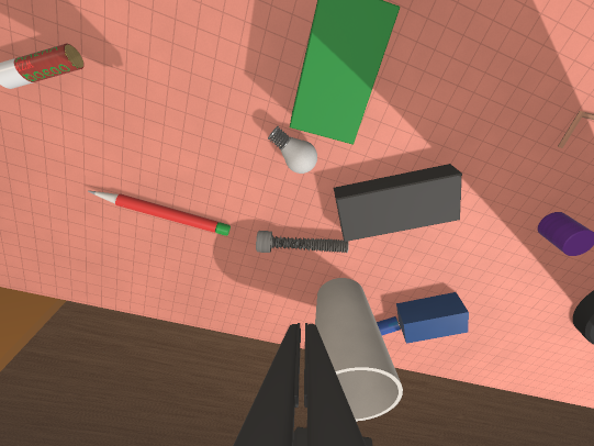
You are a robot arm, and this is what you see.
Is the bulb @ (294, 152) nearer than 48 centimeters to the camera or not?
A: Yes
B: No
A: Yes

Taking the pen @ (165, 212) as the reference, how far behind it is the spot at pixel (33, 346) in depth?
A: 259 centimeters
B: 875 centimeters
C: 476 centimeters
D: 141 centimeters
D: 141 centimeters

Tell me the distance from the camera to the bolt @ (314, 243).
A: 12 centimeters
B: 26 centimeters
B: 26 centimeters

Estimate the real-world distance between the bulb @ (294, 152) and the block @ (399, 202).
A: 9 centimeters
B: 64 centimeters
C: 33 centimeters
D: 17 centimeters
A: 9 centimeters

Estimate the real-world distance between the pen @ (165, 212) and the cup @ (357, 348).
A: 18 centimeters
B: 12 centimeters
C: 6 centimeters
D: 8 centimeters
A: 18 centimeters

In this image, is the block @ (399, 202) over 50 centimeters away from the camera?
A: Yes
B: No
B: No

